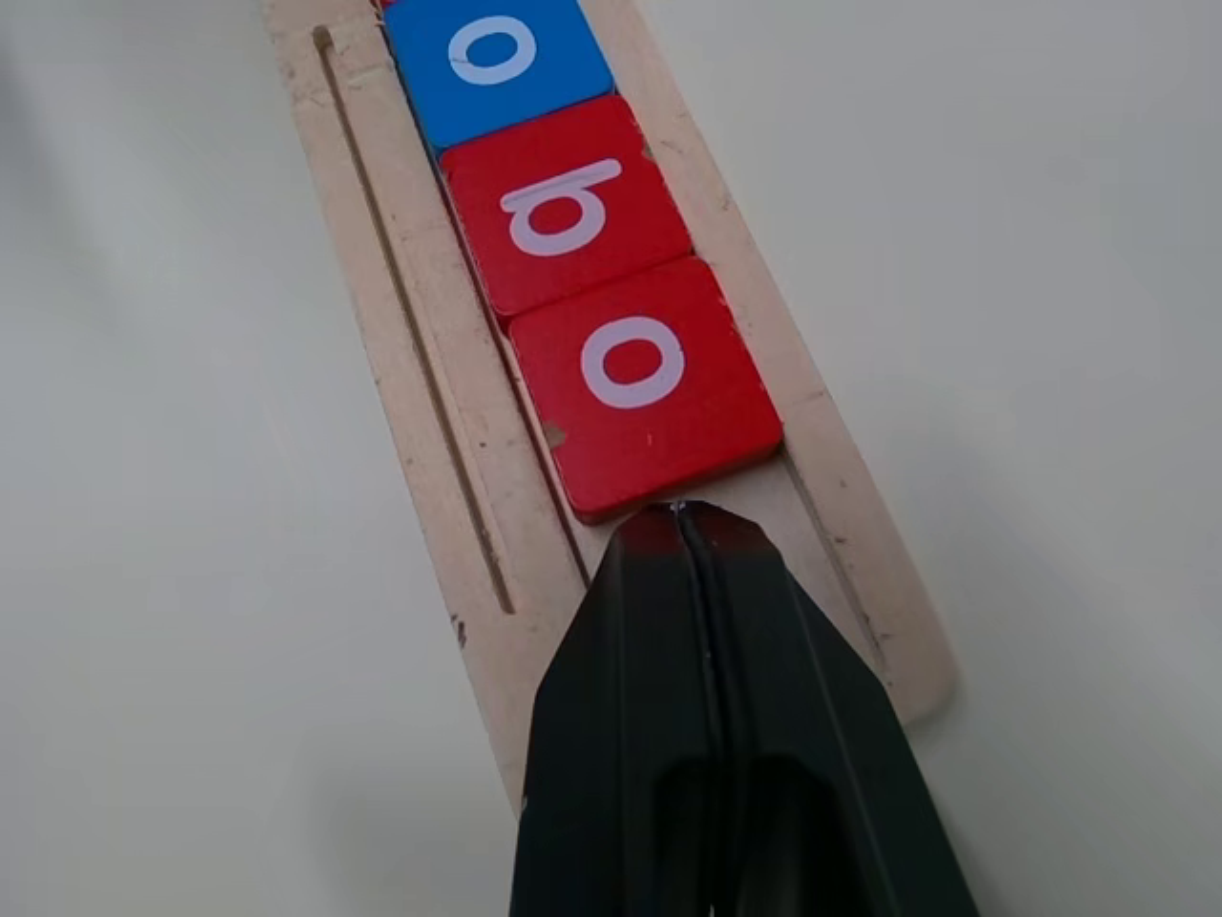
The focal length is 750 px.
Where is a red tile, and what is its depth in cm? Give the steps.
Position in the image: (642, 419)
Endpoints: (543, 423), (745, 347)
Size in the image = sqrt((745 - 543)^2 + (423 - 347)^2) = 216 px
True size: about 3.0 cm
Distance = focal length * true size / size in the image = 750 * 3.0 / 216 = 10.4 cm
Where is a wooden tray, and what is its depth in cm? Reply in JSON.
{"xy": [516, 562], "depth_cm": 10.1}
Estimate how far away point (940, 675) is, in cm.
9.5
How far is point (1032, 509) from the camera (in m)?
0.106
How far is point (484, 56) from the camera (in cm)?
12.2
